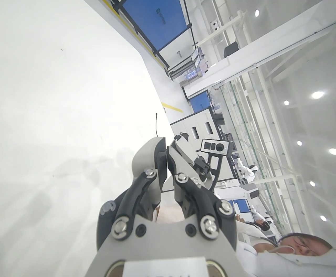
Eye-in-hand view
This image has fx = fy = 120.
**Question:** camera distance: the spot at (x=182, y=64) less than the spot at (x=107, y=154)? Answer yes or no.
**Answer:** no

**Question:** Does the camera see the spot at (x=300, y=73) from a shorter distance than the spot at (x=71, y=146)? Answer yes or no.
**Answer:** no

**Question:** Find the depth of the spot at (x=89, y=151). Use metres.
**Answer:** roughly 0.20 m

